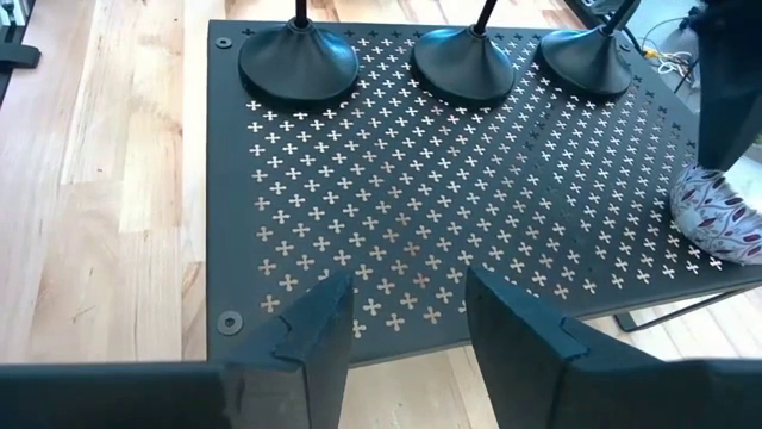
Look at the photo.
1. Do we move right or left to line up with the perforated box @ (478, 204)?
Right.
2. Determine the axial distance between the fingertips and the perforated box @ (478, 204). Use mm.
About 91 millimeters.
